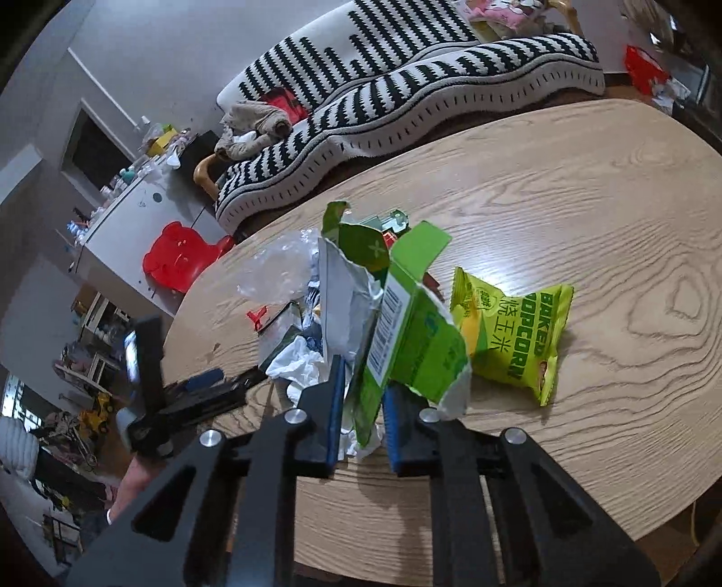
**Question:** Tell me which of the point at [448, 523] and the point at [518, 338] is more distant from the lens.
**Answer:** The point at [518, 338]

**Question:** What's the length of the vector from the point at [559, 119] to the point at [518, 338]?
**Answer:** 38.9cm

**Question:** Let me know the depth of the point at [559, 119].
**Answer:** 27.9cm

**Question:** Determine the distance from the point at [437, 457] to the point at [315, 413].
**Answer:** 4.0cm

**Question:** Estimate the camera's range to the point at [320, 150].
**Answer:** 80.0cm

